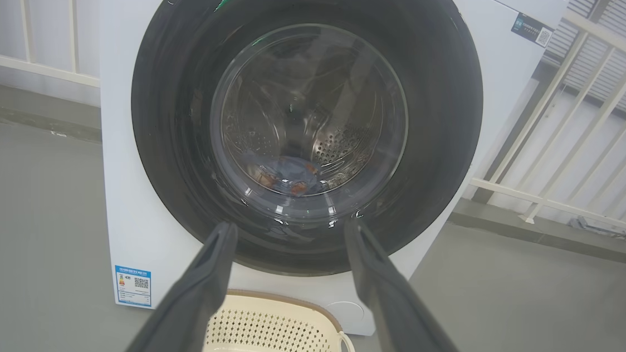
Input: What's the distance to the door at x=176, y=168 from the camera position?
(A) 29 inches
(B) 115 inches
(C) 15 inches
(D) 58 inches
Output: C
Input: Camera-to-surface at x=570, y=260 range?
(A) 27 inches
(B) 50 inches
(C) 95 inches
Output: B
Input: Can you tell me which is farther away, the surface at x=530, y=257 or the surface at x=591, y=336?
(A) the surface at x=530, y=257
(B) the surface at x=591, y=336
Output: A
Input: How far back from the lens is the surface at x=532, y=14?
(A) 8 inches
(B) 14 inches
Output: B
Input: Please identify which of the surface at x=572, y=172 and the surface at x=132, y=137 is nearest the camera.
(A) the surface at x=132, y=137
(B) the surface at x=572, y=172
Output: A
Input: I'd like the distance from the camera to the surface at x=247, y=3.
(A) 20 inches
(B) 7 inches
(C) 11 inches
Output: C
